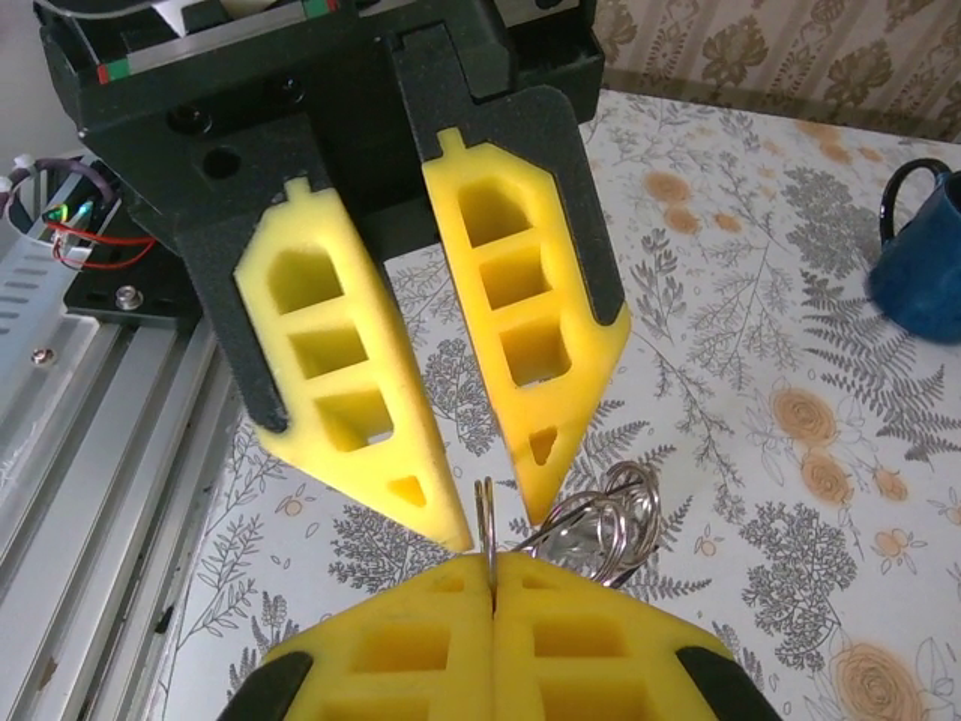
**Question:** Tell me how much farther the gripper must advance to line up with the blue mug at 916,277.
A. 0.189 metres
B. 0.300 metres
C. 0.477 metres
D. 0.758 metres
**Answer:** B

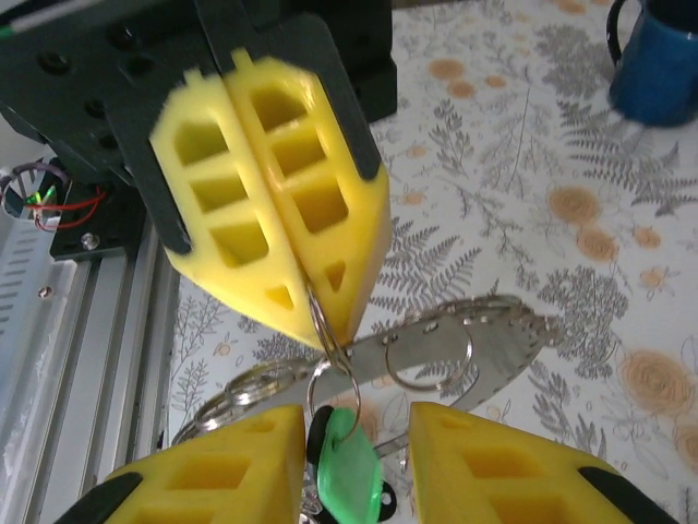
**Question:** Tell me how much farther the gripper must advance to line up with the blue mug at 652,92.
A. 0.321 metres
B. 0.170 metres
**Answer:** A

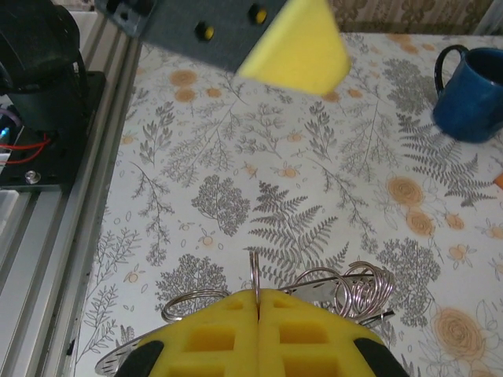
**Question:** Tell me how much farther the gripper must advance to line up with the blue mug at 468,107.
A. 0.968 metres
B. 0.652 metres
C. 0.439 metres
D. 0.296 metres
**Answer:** D

